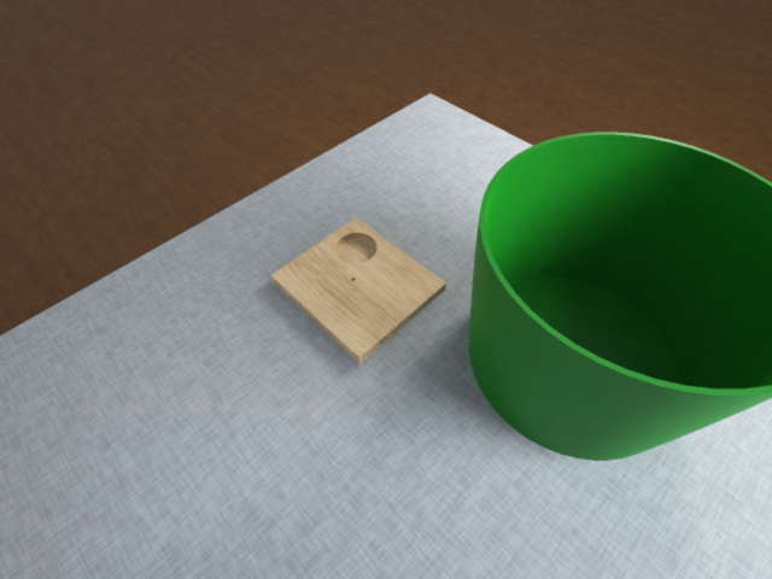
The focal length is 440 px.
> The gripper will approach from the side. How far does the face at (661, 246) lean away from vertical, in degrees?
6
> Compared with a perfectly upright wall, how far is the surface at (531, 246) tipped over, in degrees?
6
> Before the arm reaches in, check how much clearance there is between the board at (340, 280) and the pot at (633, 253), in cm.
4.2
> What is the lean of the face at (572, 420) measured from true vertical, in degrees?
5
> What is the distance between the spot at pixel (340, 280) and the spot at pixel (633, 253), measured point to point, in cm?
30.8
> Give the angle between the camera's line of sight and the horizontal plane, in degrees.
53
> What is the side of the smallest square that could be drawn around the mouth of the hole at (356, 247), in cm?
5.0
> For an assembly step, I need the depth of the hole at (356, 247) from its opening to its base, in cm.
1.0
